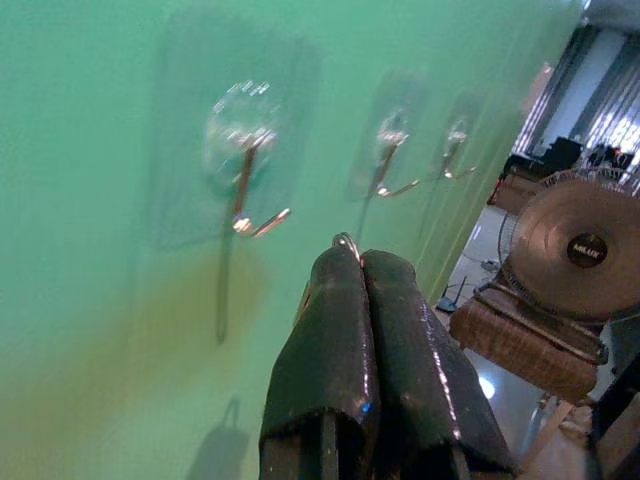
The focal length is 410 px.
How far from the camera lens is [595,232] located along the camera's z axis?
818mm

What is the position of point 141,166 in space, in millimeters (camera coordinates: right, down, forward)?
(-42, -17, 95)

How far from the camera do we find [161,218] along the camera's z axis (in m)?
0.105

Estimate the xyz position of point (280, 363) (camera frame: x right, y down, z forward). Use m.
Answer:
(-0.007, 0.021, 0.069)

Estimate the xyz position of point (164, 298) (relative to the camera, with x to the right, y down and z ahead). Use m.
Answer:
(-0.046, 0.017, 0.117)

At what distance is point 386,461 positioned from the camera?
2.42 inches

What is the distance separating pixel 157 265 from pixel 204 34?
5.9cm

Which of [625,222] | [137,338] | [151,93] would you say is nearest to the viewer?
[151,93]

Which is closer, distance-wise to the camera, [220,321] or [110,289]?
[110,289]

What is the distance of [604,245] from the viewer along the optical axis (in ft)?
2.661

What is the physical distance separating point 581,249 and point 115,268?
3.047 ft

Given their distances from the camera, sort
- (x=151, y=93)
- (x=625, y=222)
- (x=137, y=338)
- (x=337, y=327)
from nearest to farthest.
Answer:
(x=337, y=327)
(x=151, y=93)
(x=137, y=338)
(x=625, y=222)

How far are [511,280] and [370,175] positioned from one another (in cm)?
79.4

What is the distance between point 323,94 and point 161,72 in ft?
0.195

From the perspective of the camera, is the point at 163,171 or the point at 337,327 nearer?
the point at 337,327

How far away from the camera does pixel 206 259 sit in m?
0.123

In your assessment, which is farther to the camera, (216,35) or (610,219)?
(610,219)

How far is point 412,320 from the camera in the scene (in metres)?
0.068

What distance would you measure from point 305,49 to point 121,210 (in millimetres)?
68

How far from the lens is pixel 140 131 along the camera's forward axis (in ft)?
0.297

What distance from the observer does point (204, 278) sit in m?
0.126

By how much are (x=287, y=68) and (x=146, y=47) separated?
0.144 feet

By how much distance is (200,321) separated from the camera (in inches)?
5.25
